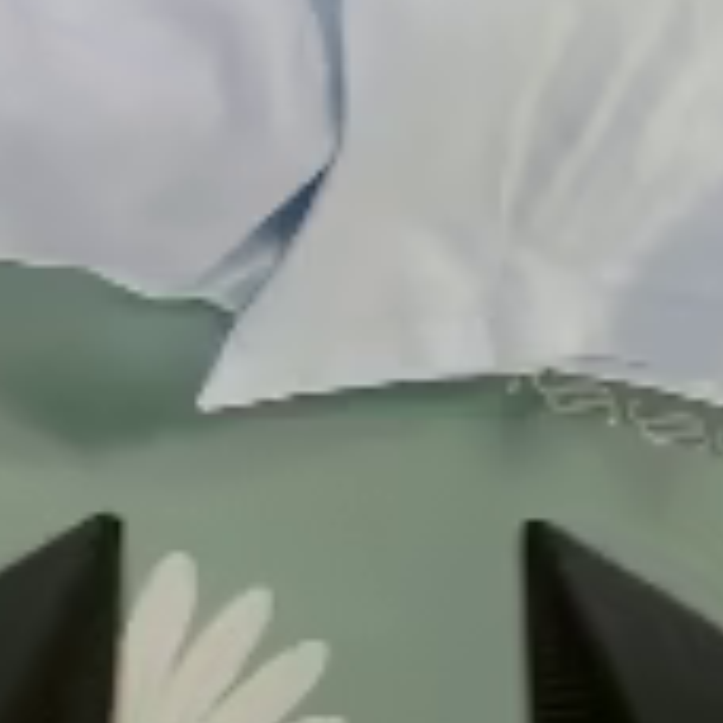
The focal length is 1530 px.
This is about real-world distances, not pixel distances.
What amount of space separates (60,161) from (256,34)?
0.047 meters

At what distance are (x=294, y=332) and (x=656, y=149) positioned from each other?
10.5 centimetres

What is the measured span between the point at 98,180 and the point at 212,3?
4.0 centimetres

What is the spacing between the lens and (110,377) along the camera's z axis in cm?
28.1

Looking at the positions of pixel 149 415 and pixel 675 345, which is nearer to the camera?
pixel 149 415

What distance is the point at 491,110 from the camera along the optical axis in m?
0.322

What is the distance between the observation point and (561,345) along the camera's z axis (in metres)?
0.347

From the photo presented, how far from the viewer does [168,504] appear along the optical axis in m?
0.294

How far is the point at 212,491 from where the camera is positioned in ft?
0.981

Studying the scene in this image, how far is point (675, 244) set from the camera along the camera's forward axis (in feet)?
1.192

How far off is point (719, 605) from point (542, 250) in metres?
0.120

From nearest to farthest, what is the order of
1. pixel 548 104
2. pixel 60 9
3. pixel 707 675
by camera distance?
pixel 707 675, pixel 60 9, pixel 548 104

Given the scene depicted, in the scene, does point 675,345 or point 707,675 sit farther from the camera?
point 675,345

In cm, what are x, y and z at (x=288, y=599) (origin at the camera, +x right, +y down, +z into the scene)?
(-1.5, 4.9, 31.5)

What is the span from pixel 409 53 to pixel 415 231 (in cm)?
3.6

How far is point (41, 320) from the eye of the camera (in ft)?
0.889

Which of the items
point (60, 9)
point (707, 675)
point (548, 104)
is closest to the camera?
point (707, 675)

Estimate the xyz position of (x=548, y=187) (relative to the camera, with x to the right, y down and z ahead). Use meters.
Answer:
(0.041, -0.039, 0.336)

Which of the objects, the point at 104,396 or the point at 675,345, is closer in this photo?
the point at 104,396

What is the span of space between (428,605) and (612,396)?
0.068 metres

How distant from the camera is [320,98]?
0.976 ft

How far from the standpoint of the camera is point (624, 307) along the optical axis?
14.09 inches

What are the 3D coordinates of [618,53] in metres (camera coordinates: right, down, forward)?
(0.057, -0.069, 0.340)
